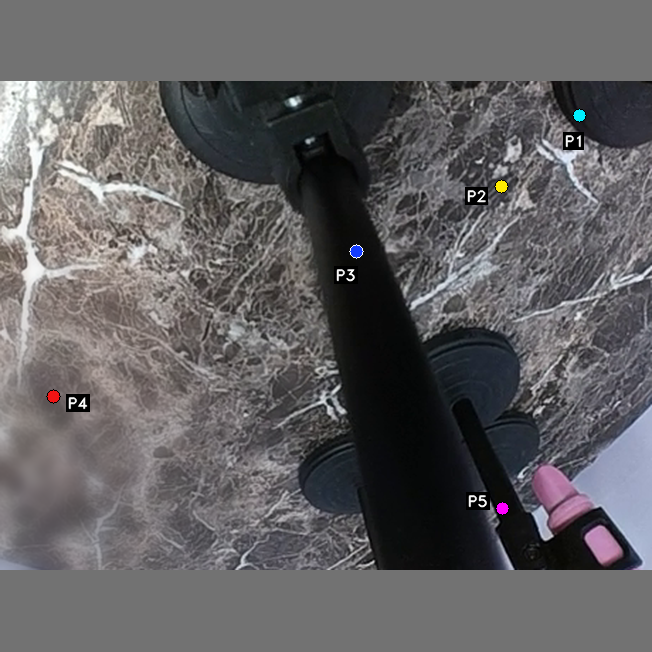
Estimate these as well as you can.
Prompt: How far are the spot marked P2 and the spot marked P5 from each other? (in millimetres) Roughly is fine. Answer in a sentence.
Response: A string stretched from the spot marked P2 to the spot marked P5 would measure 196 mm.

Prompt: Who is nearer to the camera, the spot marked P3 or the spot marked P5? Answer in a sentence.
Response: From the camera's viewpoint, the closer of the spot marked P3 and the spot marked P5 is the spot marked P3.

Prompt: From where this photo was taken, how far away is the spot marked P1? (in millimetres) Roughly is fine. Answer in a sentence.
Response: From the viewpoint of this photo, the spot marked P1 is 236 mm away.

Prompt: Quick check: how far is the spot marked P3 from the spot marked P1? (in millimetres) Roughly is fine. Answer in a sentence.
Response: The real-world distance between the spot marked P3 and the spot marked P1 is approximately 246 mm.

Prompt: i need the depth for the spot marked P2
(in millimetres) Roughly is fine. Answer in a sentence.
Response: Measured from the camera, the spot marked P2 is 272 mm away.

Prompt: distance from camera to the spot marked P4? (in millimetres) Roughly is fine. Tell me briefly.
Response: The spot marked P4 sits 308 mm from the camera.

